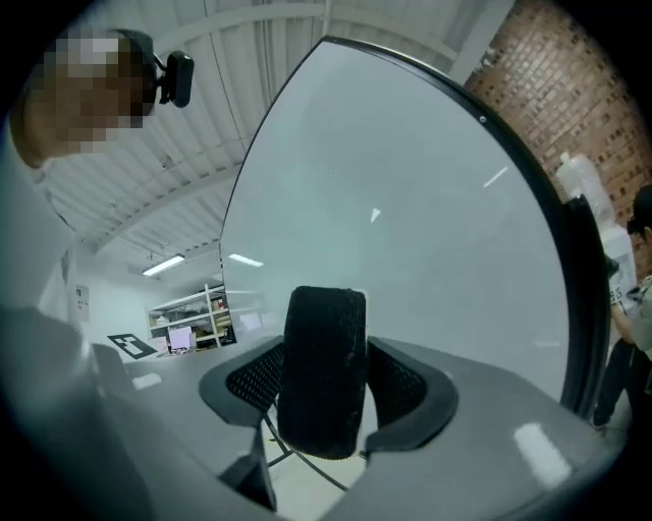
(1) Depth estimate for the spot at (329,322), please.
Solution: ~9.7 centimetres
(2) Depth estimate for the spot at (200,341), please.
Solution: ~231.8 centimetres
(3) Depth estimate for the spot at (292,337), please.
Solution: ~9.5 centimetres
